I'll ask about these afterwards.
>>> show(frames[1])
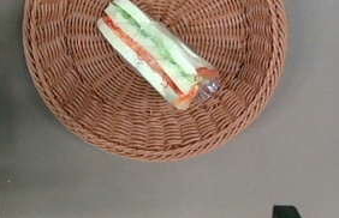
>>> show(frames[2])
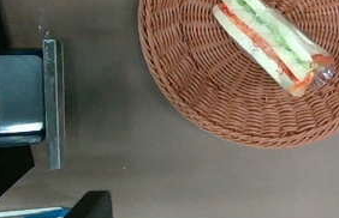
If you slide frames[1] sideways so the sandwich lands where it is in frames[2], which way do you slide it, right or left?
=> right
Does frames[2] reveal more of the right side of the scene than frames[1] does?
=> no
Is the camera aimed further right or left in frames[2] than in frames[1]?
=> left
